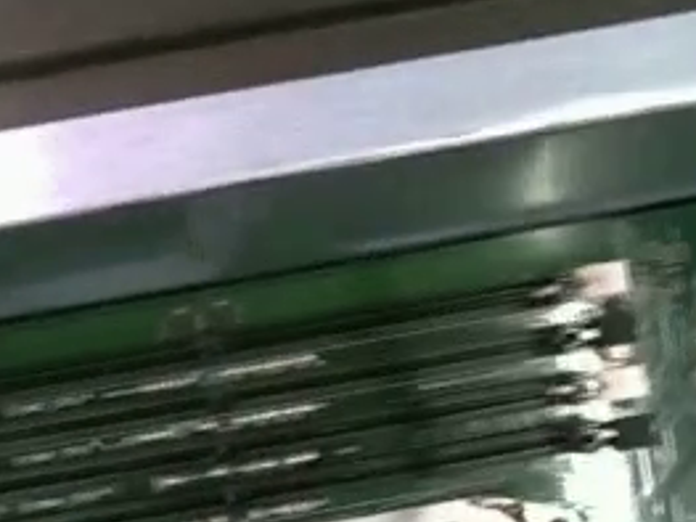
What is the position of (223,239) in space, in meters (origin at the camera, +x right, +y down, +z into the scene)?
(-0.022, -0.004, 0.186)

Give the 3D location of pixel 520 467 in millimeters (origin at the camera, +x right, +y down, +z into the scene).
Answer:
(36, 44, 225)

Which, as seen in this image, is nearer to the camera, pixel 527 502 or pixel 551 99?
pixel 551 99

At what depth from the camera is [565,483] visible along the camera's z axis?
22.7 cm

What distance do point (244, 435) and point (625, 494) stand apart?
0.268ft

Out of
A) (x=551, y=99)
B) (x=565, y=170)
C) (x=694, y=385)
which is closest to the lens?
(x=551, y=99)

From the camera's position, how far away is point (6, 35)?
2.81 inches

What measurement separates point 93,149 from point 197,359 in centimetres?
14.8

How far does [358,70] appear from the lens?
76 mm

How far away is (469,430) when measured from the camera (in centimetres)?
22.4

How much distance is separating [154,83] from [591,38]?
0.099ft

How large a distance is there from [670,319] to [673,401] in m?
0.02

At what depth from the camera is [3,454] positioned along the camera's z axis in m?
0.21

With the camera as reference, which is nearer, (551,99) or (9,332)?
(551,99)

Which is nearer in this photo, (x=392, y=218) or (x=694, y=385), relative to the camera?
(x=392, y=218)

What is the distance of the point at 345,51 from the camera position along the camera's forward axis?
76 millimetres

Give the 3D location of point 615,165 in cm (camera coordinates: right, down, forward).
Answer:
(4.4, -1.5, 18.8)

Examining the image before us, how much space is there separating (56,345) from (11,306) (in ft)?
0.04

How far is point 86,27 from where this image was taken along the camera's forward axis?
7.2 centimetres

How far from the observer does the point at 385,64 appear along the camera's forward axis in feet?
0.25

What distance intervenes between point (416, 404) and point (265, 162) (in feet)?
0.51

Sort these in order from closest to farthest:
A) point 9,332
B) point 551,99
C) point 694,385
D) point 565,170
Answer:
point 551,99, point 565,170, point 9,332, point 694,385

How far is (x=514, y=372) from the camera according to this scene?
0.740 feet
